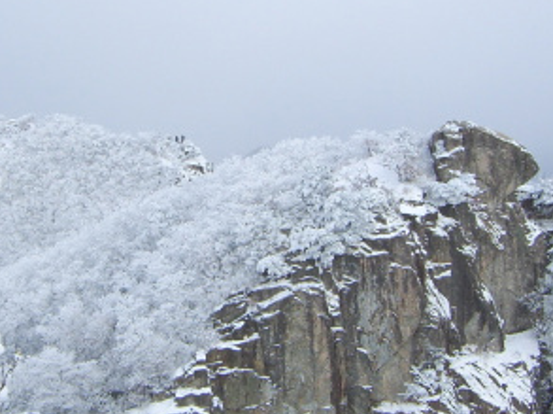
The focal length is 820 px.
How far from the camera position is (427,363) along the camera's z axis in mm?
39132

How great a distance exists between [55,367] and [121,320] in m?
3.48

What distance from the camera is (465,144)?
45951 mm

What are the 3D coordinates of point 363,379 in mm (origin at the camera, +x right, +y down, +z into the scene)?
(3763, 7536, 37011)

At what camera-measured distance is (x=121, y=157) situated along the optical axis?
65.5 meters

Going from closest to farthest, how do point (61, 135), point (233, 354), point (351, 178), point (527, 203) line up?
point (233, 354) → point (351, 178) → point (527, 203) → point (61, 135)

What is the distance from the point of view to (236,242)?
39.3 metres

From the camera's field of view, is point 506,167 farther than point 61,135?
No

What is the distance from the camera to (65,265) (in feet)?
145

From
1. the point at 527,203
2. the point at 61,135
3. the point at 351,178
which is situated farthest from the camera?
the point at 61,135

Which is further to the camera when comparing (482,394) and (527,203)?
(527,203)

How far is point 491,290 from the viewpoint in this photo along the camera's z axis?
149ft

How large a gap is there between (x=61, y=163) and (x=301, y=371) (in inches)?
1458

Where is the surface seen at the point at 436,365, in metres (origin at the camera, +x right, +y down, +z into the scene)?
(7.39, 7.34, 39.33)

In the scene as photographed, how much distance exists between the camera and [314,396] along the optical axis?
3550cm

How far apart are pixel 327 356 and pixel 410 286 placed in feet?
19.0

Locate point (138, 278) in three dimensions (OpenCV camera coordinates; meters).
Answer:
(-6.92, 3.59, 41.00)

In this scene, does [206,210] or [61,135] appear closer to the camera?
[206,210]

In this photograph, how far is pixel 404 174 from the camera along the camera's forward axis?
44937 mm

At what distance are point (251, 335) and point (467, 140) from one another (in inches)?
714

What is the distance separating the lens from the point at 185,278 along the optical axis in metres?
37.8

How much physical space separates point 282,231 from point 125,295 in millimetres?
8117

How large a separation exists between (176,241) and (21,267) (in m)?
11.1
